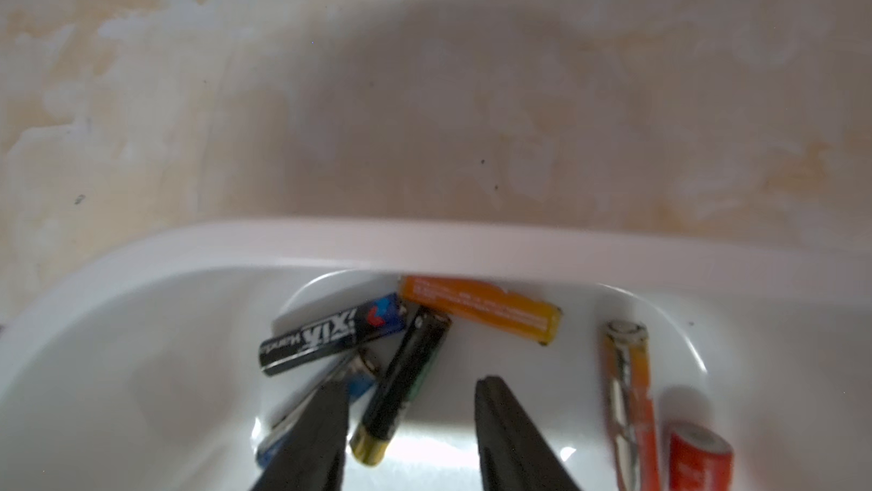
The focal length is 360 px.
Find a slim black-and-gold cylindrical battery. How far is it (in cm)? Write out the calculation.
Position in the image: (399, 388)
Edge pixels: (360, 461), (437, 312)
Size in pixels = √((437 - 360)² + (461 - 312)²) = 168 px
Real size ≈ 4.3 cm
Distance from the camera = focal length × real size / size in pixels = 360 × 4.3 / 168 = 9.2 cm
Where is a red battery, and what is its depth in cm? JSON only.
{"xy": [701, 453], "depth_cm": 9.1}
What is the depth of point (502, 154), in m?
0.106
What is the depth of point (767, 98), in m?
0.100
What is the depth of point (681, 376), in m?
0.102
